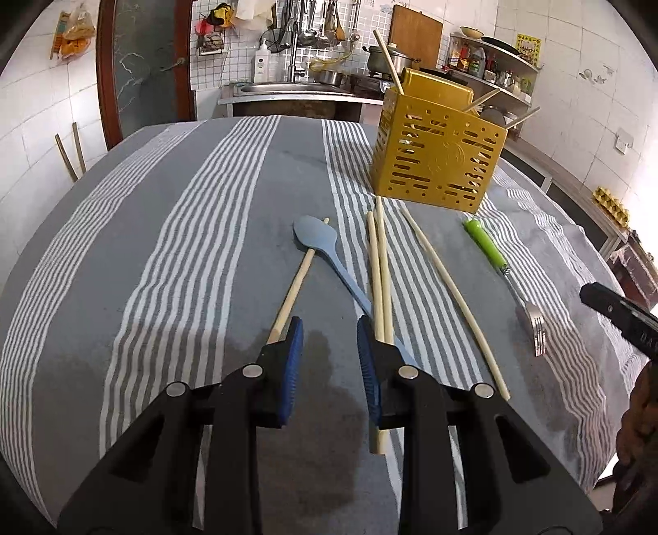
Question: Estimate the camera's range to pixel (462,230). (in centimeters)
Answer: 26.8cm

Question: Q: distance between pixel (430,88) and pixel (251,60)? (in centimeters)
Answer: 132.1cm

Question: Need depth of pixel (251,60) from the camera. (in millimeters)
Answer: 1038mm

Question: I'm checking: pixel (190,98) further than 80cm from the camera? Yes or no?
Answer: yes

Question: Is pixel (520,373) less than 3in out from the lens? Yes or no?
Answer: no

